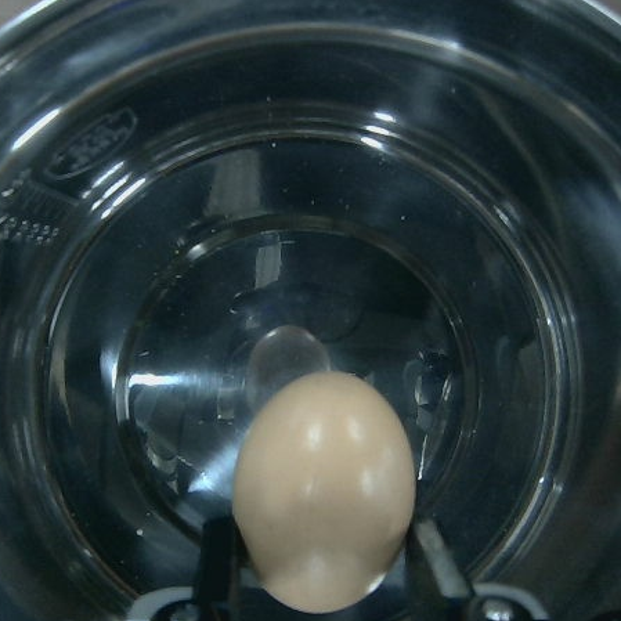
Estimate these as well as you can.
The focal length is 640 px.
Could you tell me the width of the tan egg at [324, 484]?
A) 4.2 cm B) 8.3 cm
A)
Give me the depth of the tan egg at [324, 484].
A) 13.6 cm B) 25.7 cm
A)
